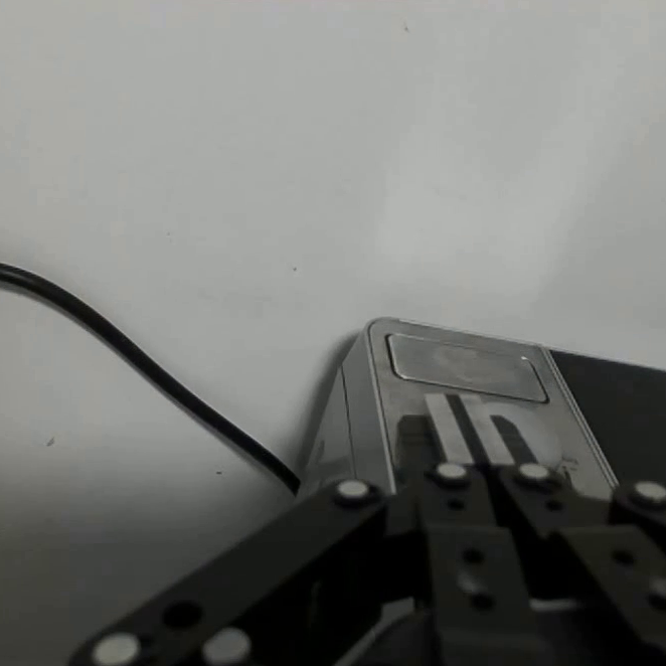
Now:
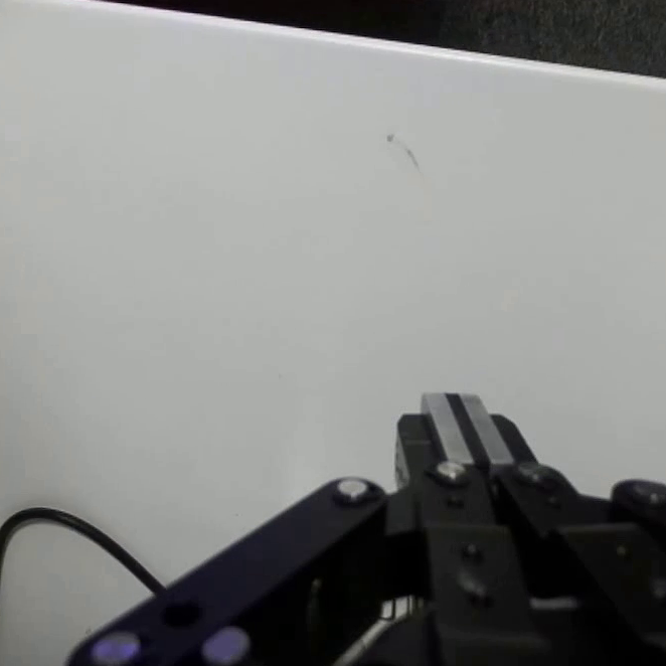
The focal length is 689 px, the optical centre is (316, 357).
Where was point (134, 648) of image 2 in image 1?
on the gripper
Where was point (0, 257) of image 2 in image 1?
out of view
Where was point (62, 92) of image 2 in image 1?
out of view
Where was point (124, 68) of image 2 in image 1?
out of view
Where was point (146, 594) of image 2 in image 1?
[139, 389]
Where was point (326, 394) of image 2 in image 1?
[468, 68]
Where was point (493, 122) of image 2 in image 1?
out of view
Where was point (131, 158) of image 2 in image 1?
out of view
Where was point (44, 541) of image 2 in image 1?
out of view
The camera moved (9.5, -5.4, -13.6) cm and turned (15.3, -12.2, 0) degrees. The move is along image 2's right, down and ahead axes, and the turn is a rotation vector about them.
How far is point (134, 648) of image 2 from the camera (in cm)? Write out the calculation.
Same point in image 1: it moves with the camera, so can't triangulate
Estimated depth ≈ 8.3 cm
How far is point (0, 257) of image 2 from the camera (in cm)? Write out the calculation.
Same point in image 1: out of view, so can't triangulate
Estimated depth ≈ 36.2 cm
